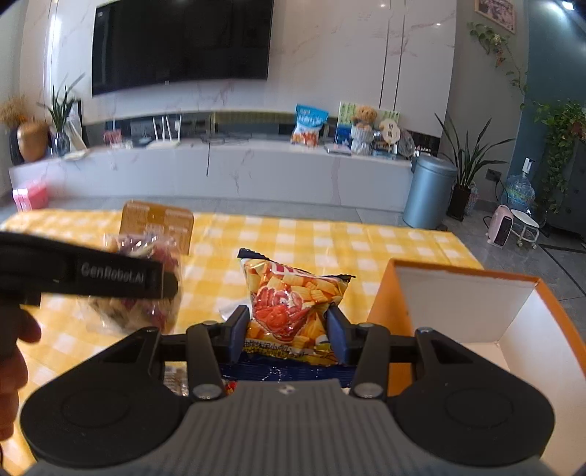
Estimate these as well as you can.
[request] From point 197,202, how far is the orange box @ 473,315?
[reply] 1.51 m.
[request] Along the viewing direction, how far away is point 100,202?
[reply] 1.48 m.
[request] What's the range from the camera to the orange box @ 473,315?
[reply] 0.26 m.
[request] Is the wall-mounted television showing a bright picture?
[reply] No, it's dark
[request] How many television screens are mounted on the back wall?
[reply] Just one
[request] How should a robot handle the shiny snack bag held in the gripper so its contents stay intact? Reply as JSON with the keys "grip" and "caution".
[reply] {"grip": "gentle hold on the sides", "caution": "avoid squeezing hard, as the contents may be crushed or the bag may burst"}
